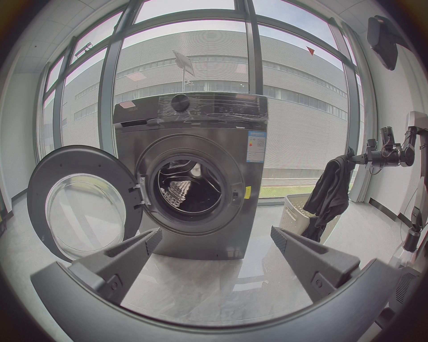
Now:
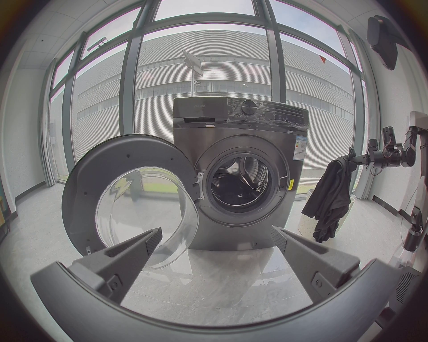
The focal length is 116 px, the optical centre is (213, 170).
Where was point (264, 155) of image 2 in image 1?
[208, 158]
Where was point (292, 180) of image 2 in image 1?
[249, 187]
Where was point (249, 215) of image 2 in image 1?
[200, 224]
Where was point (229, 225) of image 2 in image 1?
[181, 234]
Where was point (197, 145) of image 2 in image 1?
[135, 149]
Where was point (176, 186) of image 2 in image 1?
[103, 191]
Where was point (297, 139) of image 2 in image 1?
[250, 136]
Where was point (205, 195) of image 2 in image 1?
[151, 200]
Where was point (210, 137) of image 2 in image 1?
[145, 141]
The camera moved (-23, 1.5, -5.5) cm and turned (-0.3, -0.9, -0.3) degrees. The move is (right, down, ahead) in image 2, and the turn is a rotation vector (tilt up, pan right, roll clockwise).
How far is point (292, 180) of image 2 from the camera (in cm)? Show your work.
Match in image 1: (249, 187)
Lens distortion: too large to triangulate
Estimated depth ~ 48.7 cm
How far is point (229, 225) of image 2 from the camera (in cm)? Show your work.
Match in image 1: (181, 234)
Lens distortion: too large to triangulate
Estimated depth ~ 56.6 cm
